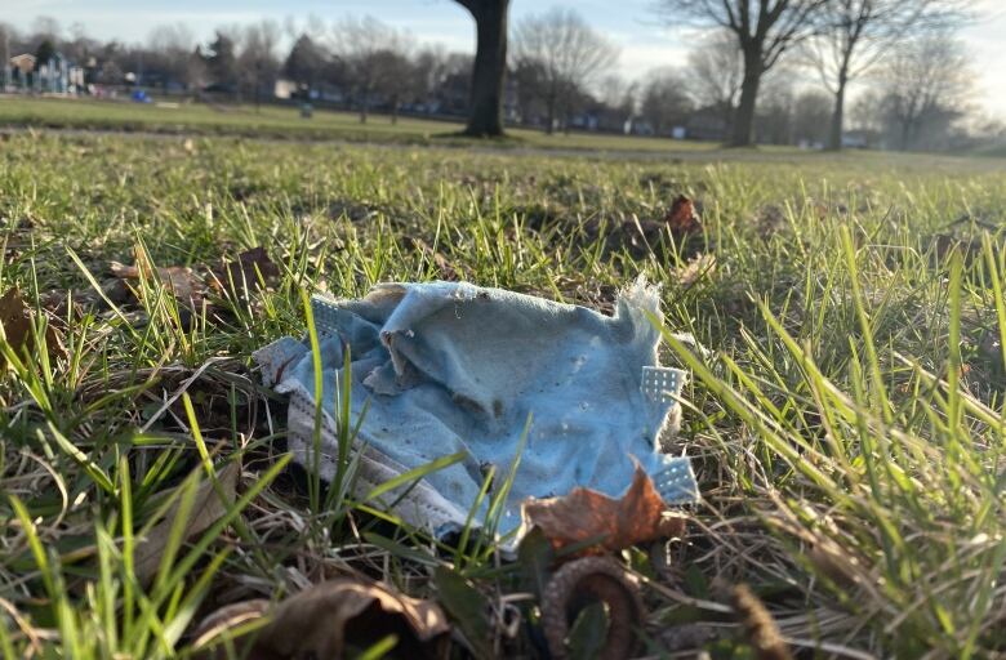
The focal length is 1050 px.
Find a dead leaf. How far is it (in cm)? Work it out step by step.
Position in the image: (605, 517)
Edge pixels: (524, 521), (682, 516)
Span in the image = √((682 - 524)² + (521 - 516)²) = 158 px
True span ≈ 5.3 cm
Depth = focal length · true span / span in the image = 1050 · 5.3 / 158 = 35.2 cm
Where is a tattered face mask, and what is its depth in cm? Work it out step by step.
Position in the image: (486, 396)
Edge pixels: (266, 380), (676, 411)
Span in the image = √((676 - 266)² + (411 - 380)²) = 411 px
True span ≈ 16.8 cm
Depth = focal length · true span / span in the image = 1050 · 16.8 / 411 = 42.9 cm
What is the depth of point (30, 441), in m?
0.374
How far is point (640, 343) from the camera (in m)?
0.442
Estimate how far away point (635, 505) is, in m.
0.352
